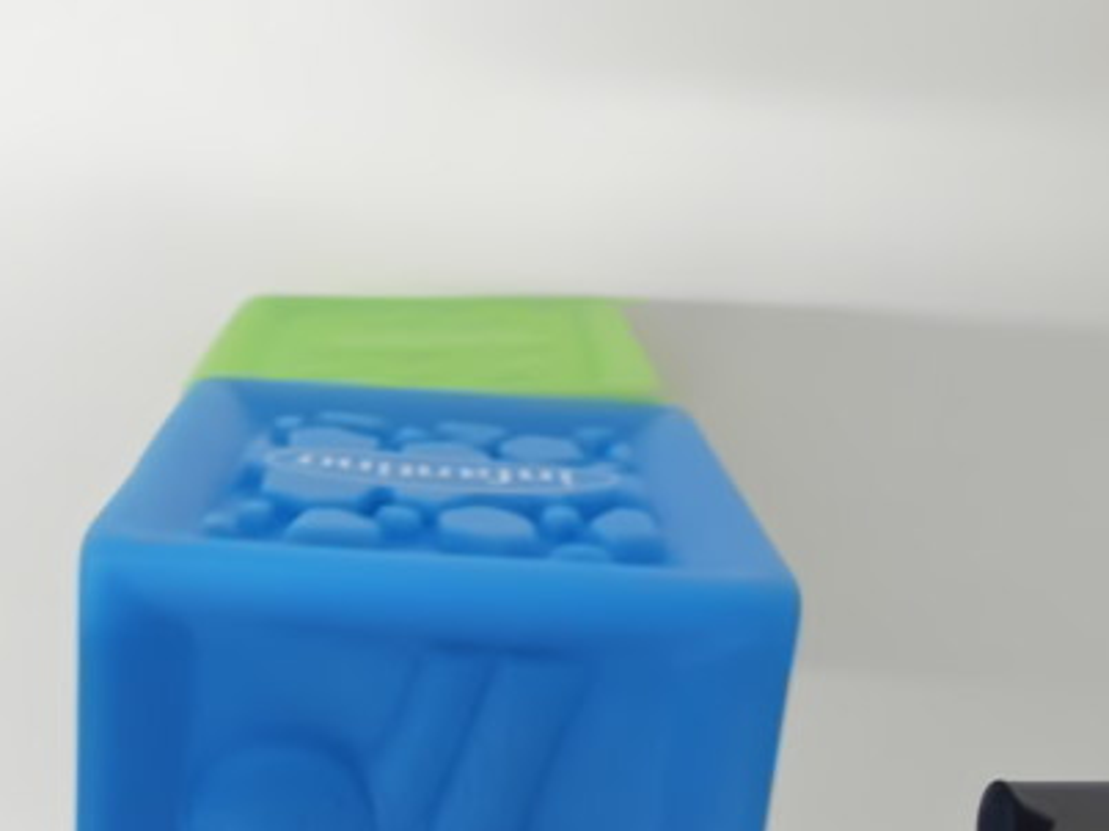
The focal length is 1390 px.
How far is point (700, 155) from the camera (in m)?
0.191
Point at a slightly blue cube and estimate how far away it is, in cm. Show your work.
Pixel: (438, 659)
Endpoints: (80, 738), (773, 751)
Span in the image = sqrt((773 - 80)^2 + (751 - 738)^2) = 693 px
True span: about 5.2 cm
Distance from the camera = focal length * true span / span in the image = 1390 * 5.2 / 693 = 10.4 cm
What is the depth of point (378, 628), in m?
0.103
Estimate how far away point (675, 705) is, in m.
0.104
